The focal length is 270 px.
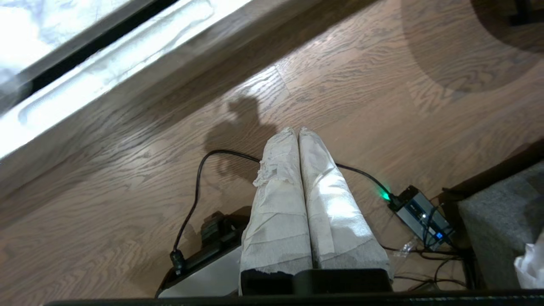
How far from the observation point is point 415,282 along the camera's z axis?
918mm

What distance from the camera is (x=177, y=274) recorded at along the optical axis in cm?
62.7

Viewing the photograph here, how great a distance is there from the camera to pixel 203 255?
63.6 cm

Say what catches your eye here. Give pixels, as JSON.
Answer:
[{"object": "black cable", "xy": [198, 178]}]
